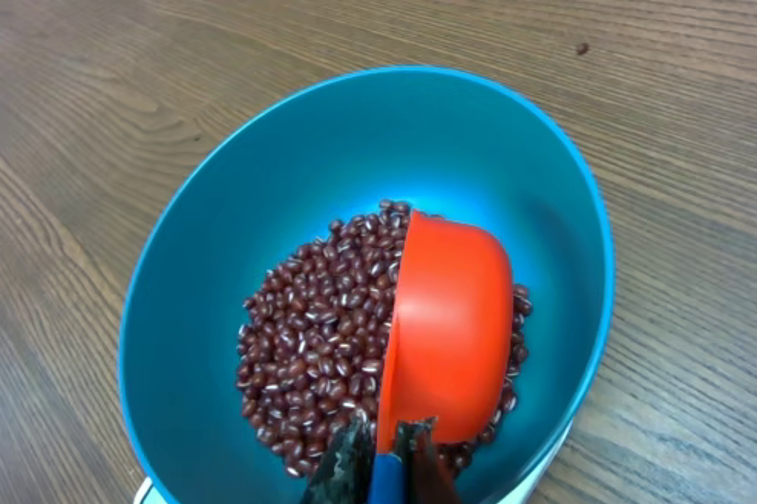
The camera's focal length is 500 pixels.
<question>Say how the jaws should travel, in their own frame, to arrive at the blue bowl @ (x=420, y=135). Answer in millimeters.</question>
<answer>9 millimeters right, 37 millimeters up, 140 millimeters forward</answer>
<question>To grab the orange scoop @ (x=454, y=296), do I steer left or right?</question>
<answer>right</answer>
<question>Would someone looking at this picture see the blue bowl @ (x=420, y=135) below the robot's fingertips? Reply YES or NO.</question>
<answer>NO</answer>
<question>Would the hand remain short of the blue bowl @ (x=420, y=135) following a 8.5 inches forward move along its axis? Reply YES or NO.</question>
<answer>NO</answer>
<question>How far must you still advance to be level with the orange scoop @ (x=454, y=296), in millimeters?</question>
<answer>about 30 millimeters</answer>
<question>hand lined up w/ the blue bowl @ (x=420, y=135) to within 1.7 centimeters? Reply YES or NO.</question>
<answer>NO</answer>
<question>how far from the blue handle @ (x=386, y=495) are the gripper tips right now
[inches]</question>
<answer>about 1.0 inches</answer>
